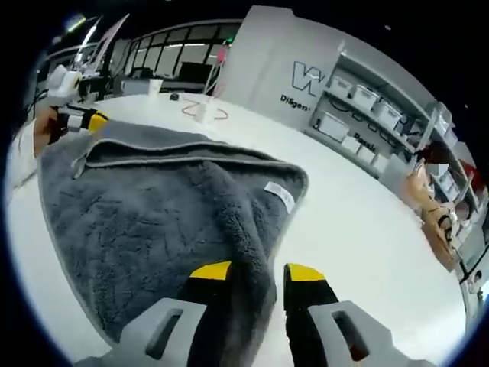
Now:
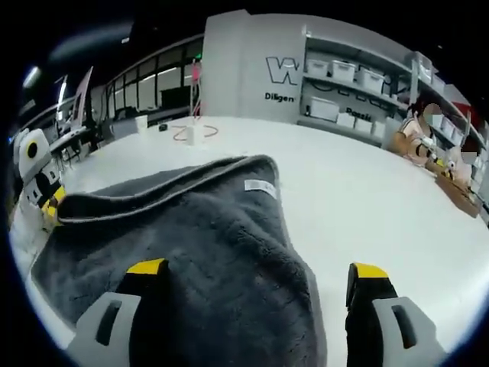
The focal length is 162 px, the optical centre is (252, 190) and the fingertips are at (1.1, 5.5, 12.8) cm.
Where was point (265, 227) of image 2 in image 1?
[260, 230]
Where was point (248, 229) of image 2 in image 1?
[242, 220]
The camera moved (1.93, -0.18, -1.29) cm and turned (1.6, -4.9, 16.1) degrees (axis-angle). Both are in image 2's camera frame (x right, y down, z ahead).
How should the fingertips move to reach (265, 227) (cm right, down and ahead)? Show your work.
Match in image 1: (260, 230)
Lens distortion: small
Corrected for the turn = (260, 230) rotated by (-1.6, 4.9, -16.1) degrees = (286, 229)
Parallax in x = 286 - 265 = 21 px
Pixels from centre = 286 - 252 = 34 px
Depth = (focal length * move right - pixels from centre * move ahead) / parallax = (162 * 1.93 - 34 * (-1.29)) / 21 = (312.66 - (-43.86)) / 21 = 356.52 / 21 = 17.0 cm
Right of the camera = (x - centre x) * depth / focal length = (265 - 252) * 17.0 / 162 = 1.4 cm
Down from the camera = (y - centre y) * depth / focal length = (227 - 190) * 17.0 / 162 = 3.9 cm
From the fingertips = (right, down, depth) - fingertips = (1.4, 3.9, 17.0) - (1.1, 5.5, 12.8) = (0.3, -1.6, 4.2) cm
Between the fingers? no
